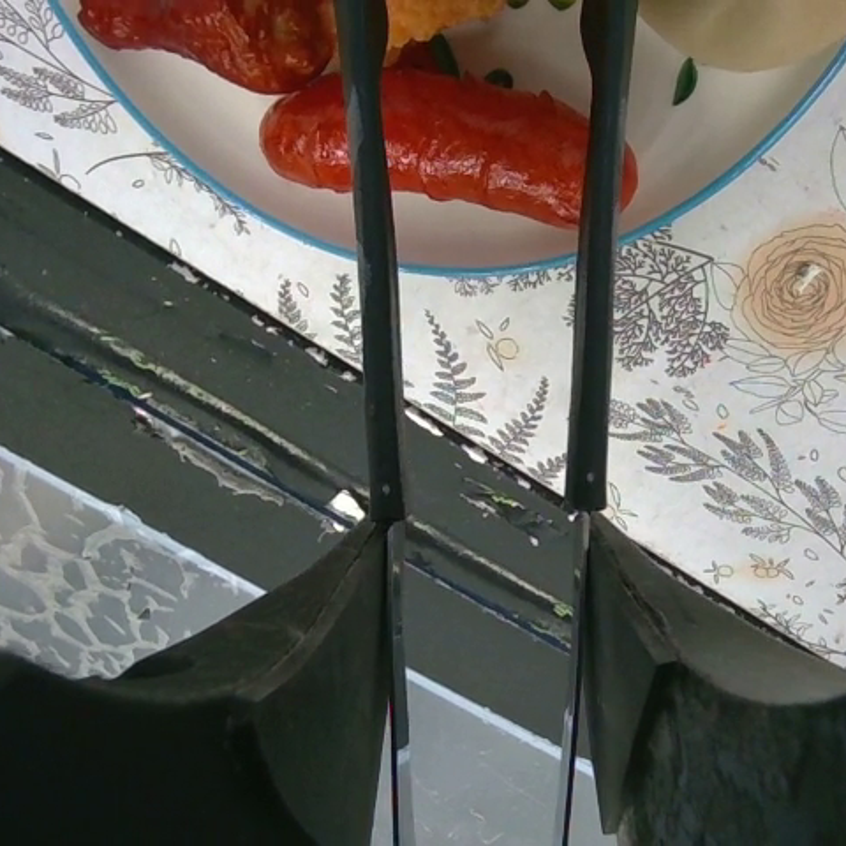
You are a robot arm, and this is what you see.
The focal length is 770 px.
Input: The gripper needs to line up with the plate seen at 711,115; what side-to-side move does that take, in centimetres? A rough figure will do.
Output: right 5 centimetres
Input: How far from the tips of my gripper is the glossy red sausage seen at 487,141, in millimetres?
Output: approximately 88 millimetres
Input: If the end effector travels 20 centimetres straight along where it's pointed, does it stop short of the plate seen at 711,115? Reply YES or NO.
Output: NO
